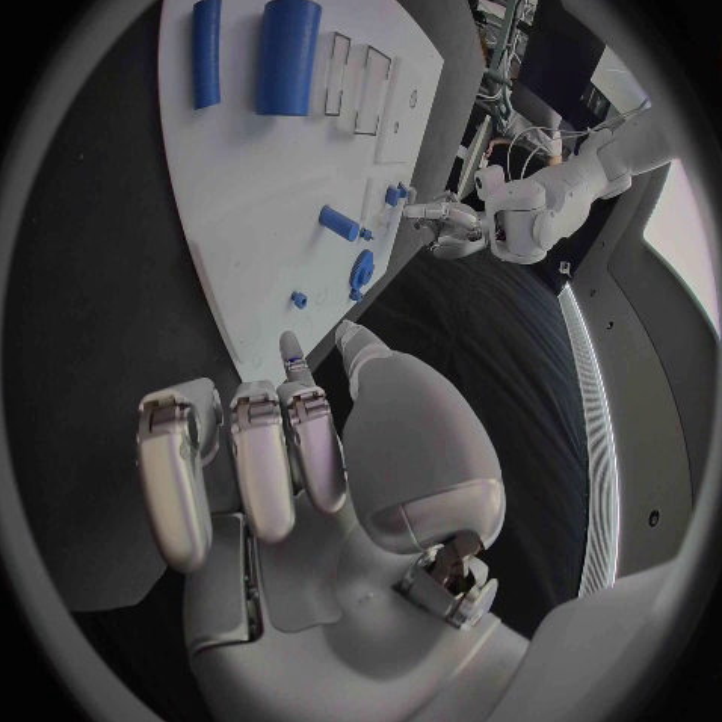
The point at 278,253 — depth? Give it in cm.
15.1
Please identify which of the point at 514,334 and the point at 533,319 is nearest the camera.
point at 514,334
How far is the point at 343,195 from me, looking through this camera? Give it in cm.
19.1
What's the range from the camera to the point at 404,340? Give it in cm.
86.4
